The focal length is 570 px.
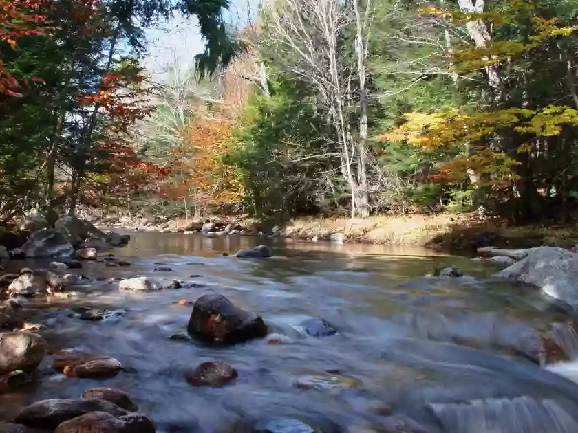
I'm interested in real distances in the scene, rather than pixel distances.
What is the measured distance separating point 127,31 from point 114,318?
10.4 m

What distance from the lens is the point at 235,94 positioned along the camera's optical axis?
3284 cm

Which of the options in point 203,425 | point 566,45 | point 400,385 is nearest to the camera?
point 203,425

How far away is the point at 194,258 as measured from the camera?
11.6 metres

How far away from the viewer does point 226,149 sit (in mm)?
26574

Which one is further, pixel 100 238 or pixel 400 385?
pixel 100 238

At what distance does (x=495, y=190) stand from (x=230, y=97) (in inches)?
810

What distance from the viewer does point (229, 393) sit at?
11.6 feet

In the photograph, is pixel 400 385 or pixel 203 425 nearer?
pixel 203 425

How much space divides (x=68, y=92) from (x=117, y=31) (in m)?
2.80

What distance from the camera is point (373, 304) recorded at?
6.27 meters

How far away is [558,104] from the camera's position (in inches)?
556

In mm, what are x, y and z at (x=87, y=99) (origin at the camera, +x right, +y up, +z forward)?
(-4685, 2731, 12938)

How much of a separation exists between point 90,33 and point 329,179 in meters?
10.6

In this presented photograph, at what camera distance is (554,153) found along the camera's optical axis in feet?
45.5

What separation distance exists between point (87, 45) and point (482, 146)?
9.78 m

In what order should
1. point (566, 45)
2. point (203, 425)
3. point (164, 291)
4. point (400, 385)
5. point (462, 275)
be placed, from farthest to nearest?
point (566, 45) > point (462, 275) > point (164, 291) > point (400, 385) > point (203, 425)

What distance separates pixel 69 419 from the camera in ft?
8.77

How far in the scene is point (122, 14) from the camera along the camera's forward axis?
41.6 ft

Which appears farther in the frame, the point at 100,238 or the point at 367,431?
the point at 100,238

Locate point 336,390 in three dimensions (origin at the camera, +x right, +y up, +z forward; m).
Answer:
(0.30, -1.12, 3.65)

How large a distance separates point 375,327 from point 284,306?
1.11m

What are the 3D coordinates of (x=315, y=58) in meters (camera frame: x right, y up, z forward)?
(0.91, 5.50, 19.76)
